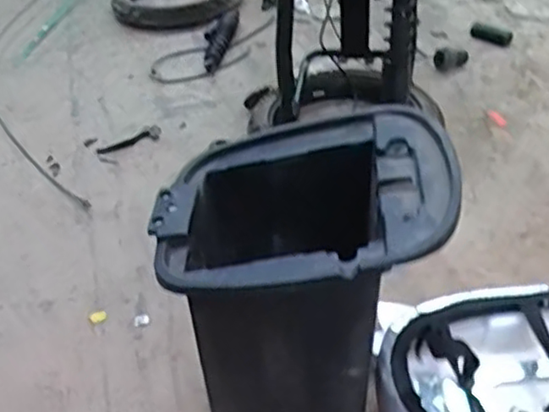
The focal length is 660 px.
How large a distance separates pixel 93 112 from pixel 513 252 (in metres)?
0.865

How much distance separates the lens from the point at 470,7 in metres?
1.691

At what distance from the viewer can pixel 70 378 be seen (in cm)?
89.9

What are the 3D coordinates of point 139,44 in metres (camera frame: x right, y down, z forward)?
(-0.330, -0.394, 1.599)

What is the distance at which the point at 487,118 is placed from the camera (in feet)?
4.301

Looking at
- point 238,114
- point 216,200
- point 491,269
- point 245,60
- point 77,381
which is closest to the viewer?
point 216,200

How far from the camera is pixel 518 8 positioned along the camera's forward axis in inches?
65.93

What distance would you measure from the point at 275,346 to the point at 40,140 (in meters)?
0.806

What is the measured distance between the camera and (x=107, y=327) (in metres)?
0.963

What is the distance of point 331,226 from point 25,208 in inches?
24.00

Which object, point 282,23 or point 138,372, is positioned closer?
point 138,372

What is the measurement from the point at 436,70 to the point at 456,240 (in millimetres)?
510

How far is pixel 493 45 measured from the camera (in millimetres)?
1525

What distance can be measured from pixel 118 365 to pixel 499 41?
111.4 cm

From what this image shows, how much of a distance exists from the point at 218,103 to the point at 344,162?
0.730 meters

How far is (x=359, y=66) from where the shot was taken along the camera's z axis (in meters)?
1.375

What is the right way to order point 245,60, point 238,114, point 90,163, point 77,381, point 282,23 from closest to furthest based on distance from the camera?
point 77,381 < point 282,23 < point 90,163 < point 238,114 < point 245,60

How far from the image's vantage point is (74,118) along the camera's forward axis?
1359 mm

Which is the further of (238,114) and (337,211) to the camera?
(238,114)

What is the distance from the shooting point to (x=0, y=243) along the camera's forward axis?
1.100 metres

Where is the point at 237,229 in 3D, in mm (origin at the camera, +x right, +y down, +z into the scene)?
(-46, 29, 814)

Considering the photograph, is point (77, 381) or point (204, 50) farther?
point (204, 50)

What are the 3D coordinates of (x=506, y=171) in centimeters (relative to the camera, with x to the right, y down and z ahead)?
(41.0, -6.1, 118.7)
